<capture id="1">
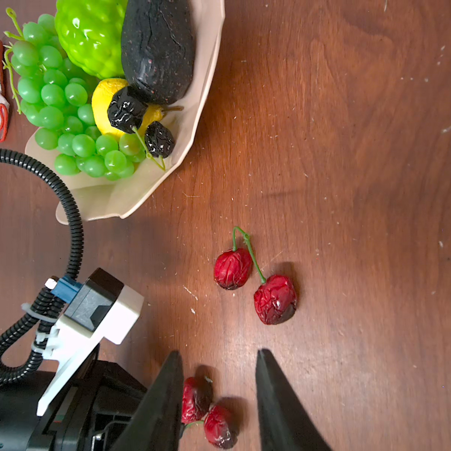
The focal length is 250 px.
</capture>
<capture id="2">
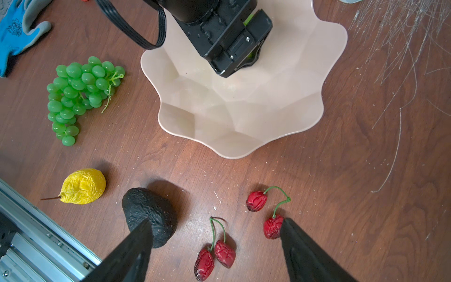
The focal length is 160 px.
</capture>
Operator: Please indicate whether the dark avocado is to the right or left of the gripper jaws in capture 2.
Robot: Left.
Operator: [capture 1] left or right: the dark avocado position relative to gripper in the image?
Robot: Left.
